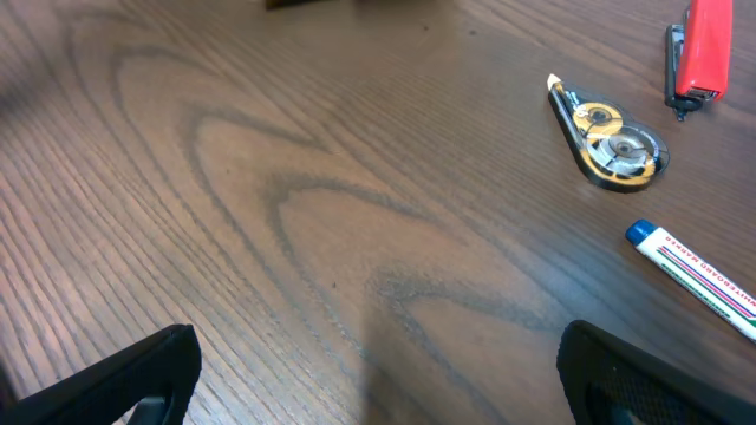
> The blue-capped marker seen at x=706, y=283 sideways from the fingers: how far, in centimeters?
Something like 15.7 centimeters right.
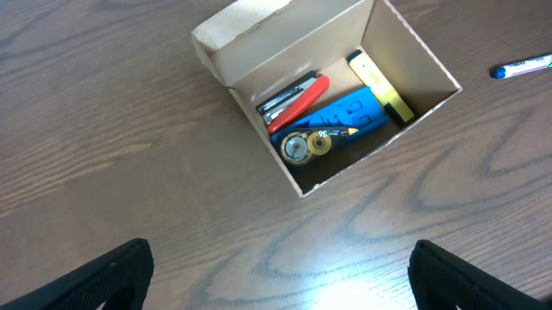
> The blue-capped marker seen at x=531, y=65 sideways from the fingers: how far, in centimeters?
Something like 32.2 centimeters right.
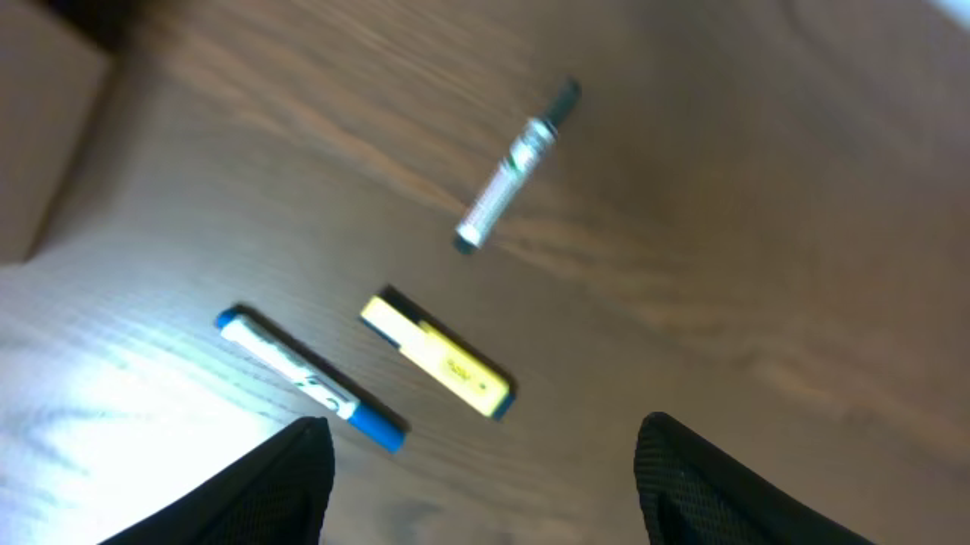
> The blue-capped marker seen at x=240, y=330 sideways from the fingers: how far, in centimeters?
Something like 14.6 centimeters left.
